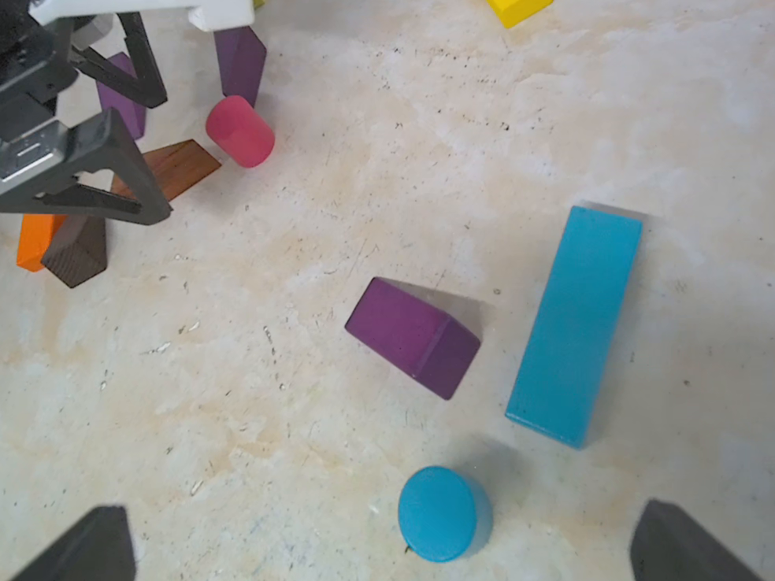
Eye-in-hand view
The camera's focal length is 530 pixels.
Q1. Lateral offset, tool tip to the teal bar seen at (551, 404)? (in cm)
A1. I'd say 6.2 cm to the right.

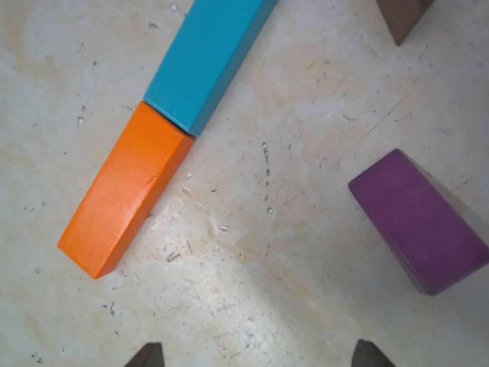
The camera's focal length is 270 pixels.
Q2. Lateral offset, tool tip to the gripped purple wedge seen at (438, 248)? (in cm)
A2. I'd say 7.5 cm to the right.

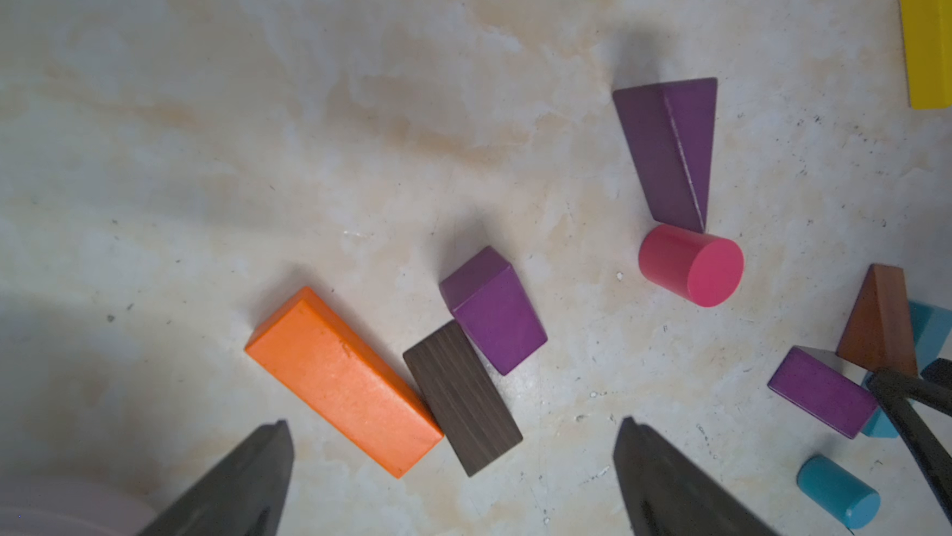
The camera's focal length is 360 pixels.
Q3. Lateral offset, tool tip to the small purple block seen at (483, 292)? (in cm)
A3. I'd say 1.5 cm to the right.

